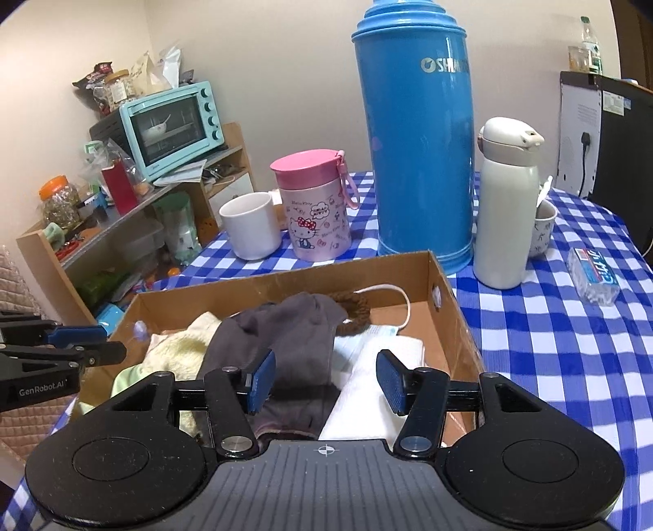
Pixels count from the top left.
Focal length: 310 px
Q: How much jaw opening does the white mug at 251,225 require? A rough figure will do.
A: Best guess: 3 inches.
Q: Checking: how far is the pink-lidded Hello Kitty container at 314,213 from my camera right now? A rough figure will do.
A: Depth: 15 inches.
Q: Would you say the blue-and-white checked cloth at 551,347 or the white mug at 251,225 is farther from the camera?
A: The white mug, by depth.
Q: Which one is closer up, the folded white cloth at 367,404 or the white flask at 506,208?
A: The folded white cloth is in front.
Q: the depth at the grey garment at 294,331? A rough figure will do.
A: 8 inches from the camera.
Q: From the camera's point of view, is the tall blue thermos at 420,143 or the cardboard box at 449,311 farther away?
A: My answer is the tall blue thermos.
